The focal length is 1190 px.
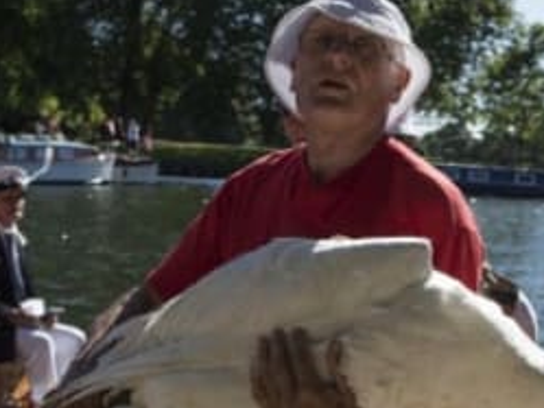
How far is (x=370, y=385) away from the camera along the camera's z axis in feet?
8.41

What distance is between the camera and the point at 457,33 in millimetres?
53998

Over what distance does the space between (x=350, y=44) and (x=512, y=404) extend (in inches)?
38.4

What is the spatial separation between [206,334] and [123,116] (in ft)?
181

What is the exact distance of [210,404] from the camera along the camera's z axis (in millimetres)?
2674

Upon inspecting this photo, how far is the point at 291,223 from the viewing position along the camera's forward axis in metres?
3.09

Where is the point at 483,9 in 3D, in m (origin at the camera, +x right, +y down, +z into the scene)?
(9.70, -8.97, 54.17)

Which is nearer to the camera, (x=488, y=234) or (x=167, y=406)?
(x=167, y=406)

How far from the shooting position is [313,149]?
3.10 meters

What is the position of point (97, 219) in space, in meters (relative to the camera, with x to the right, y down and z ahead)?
(-4.82, 0.42, 34.68)

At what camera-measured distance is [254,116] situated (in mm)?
58979

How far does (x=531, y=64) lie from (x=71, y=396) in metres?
61.5

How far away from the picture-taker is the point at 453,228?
299 cm

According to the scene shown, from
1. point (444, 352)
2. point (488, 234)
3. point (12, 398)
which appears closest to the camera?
point (444, 352)

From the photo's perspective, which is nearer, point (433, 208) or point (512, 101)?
point (433, 208)

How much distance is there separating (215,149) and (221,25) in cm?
577

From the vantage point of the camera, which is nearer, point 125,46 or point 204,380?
point 204,380

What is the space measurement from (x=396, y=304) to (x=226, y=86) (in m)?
53.5

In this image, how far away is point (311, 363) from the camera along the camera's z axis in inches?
99.9

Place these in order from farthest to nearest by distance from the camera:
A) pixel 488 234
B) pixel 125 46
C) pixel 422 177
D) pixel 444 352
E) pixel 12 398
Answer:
pixel 125 46
pixel 488 234
pixel 12 398
pixel 422 177
pixel 444 352

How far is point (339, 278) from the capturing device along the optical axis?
2565mm

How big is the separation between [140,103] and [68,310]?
1481 inches

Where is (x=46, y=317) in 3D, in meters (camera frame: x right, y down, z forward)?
(-1.74, 0.89, 9.79)
